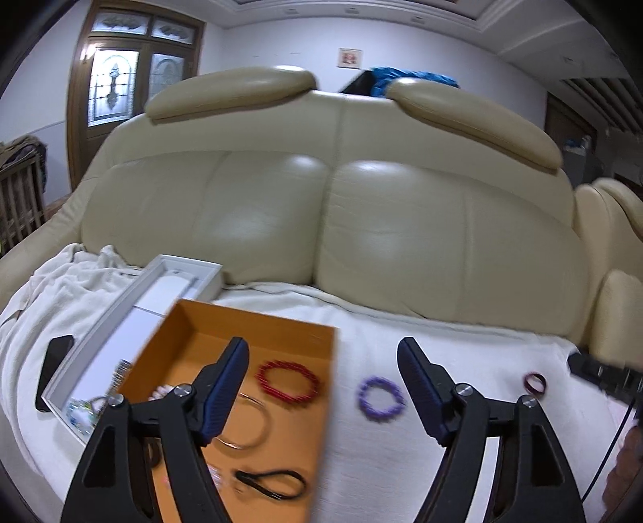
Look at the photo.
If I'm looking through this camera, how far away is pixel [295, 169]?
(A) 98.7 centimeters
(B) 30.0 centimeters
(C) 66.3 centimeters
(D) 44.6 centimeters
(D) 44.6 centimeters
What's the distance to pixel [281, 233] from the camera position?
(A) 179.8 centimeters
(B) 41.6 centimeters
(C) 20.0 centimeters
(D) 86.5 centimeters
(B) 41.6 centimeters
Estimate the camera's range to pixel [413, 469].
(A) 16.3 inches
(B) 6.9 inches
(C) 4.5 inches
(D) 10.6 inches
(B) 6.9 inches
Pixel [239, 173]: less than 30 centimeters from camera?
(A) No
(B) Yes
(A) No
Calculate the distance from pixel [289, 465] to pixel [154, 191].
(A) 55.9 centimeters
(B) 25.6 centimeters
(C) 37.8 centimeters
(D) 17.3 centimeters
(A) 55.9 centimeters
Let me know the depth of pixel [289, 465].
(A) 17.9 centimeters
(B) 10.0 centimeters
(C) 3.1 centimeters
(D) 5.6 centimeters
(A) 17.9 centimeters
